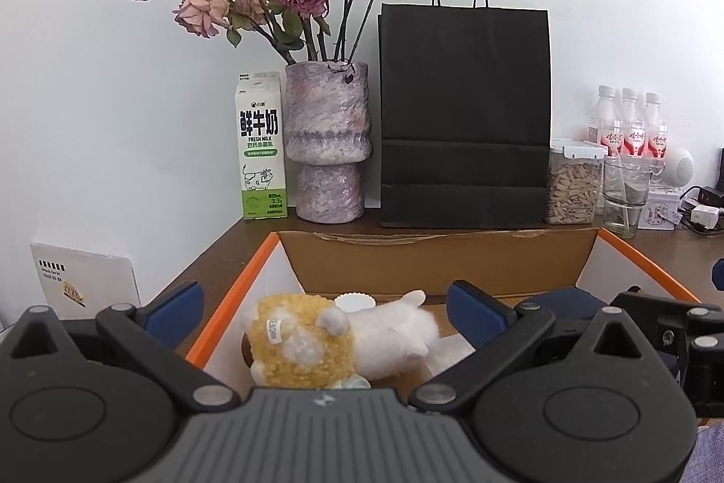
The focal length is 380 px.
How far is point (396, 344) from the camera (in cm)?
22.1
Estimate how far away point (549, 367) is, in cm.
6.0
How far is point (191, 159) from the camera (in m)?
0.724
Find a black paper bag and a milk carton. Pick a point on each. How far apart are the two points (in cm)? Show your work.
Black paper bag: pixel (463, 74), depth ≈ 50.6 cm
Milk carton: pixel (259, 116), depth ≈ 58.1 cm
Difference in the image plane ≈ 30.5 cm
Depth difference = 58.1 − 50.6 = 7.5 cm
Straight-line distance = √(difference in the image plane² + depth difference²) = √(30.5² + 7.5²) = 31.4 cm
